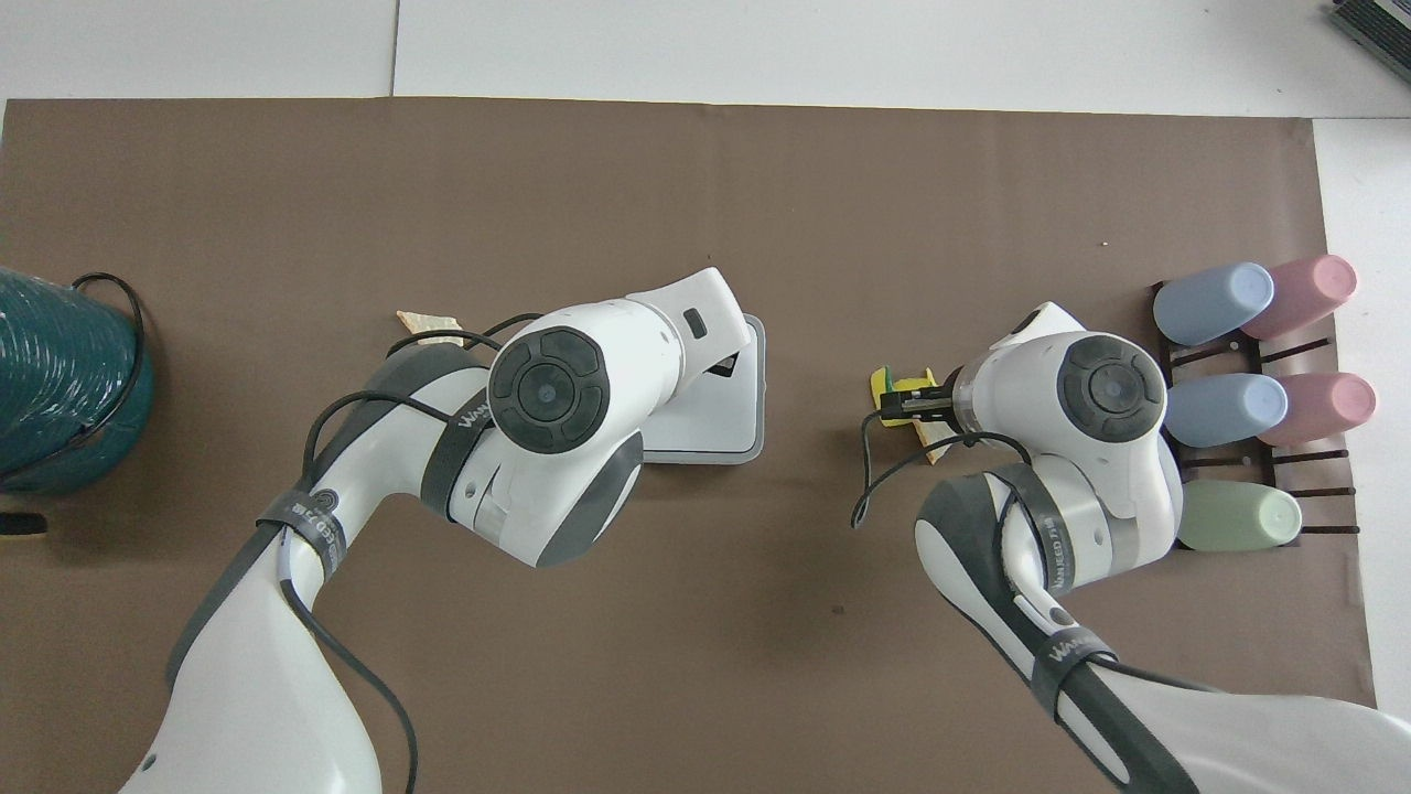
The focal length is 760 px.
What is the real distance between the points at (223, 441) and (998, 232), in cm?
93.6
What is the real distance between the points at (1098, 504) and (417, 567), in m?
0.689
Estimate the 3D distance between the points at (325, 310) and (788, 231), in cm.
55.6
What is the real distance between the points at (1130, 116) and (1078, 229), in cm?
16.3
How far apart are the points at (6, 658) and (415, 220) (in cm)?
65.0
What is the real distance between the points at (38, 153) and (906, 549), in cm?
114.7
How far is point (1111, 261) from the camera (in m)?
0.904
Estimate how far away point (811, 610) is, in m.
0.850
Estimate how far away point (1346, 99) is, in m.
0.937
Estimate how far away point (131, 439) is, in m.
0.838
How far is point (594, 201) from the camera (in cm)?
91.7
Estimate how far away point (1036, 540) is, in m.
0.511
